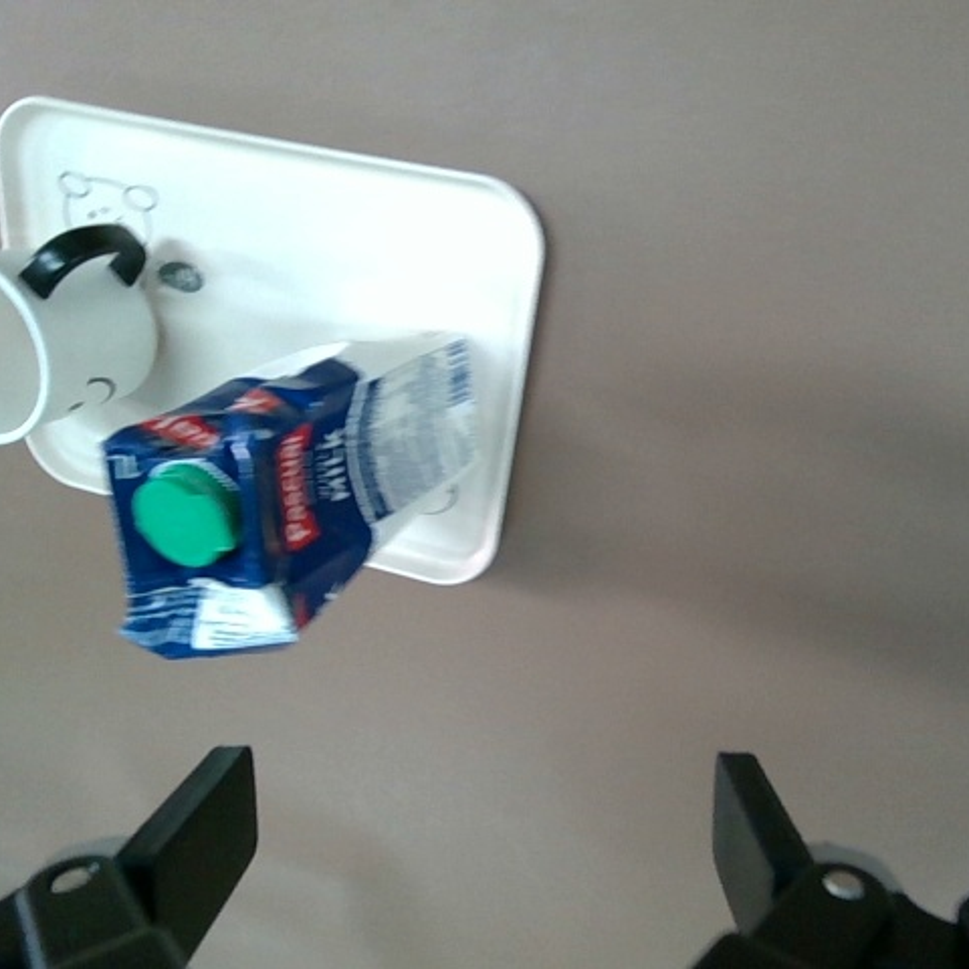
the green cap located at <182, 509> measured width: 1.2 inches
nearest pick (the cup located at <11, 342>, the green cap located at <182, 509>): the green cap
